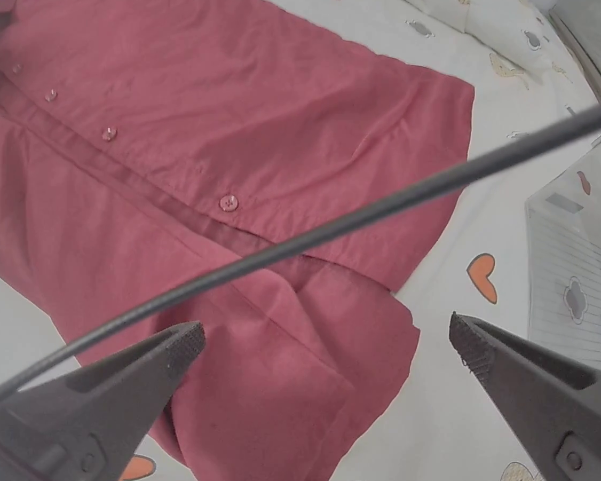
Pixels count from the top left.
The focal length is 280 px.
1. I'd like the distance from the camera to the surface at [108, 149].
Somewhere near 173mm.
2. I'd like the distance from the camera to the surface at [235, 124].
Somewhere near 191mm.
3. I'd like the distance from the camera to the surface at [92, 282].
Somewhere near 148mm.
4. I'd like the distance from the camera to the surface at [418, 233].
Somewhere near 172mm.
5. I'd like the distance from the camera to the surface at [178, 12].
Somewhere near 228mm.
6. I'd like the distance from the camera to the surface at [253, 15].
Somewhere near 238mm.
